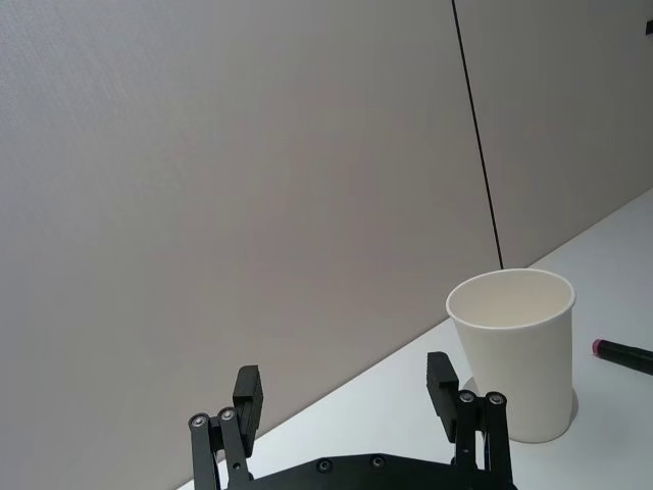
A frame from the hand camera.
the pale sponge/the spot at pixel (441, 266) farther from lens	Not in the image.
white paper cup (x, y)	(515, 352)
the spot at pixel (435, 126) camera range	0.447 meters.
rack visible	No.
